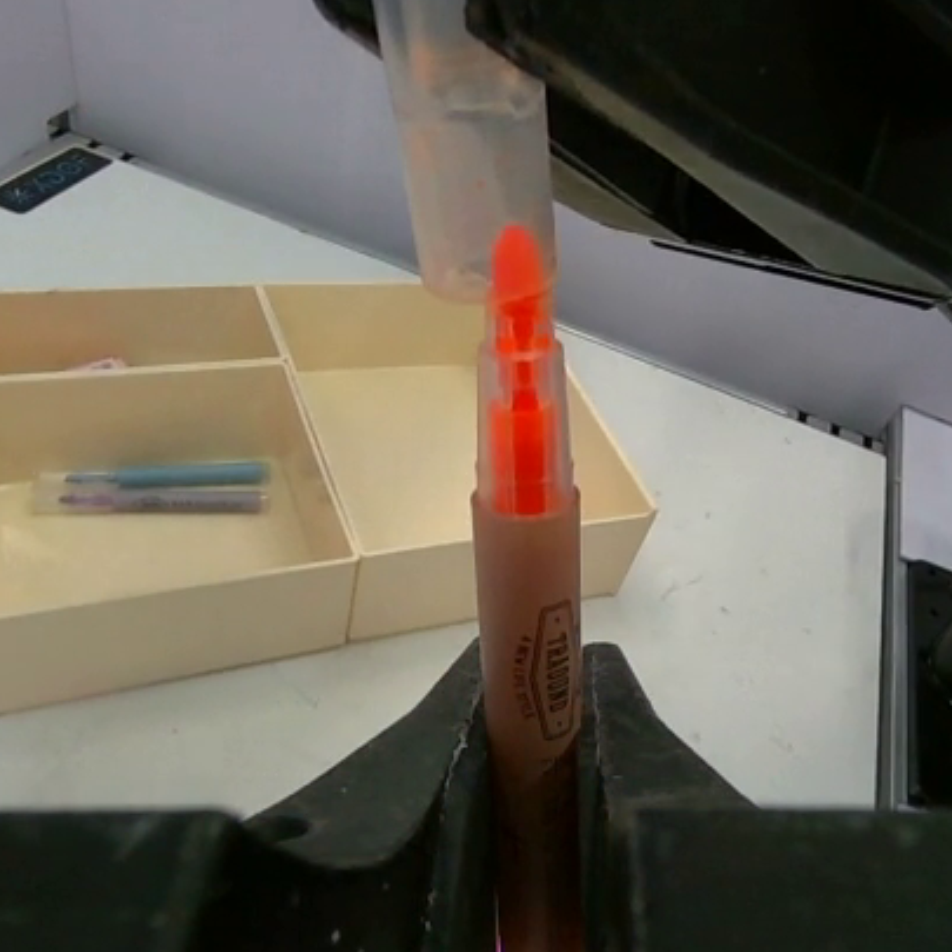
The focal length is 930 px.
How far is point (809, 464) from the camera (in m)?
0.71
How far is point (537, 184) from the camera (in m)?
0.07
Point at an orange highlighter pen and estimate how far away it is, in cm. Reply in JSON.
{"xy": [523, 497], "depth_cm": 9.0}
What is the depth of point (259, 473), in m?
0.53
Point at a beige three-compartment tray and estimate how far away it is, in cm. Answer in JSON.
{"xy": [342, 384], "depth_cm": 61.4}
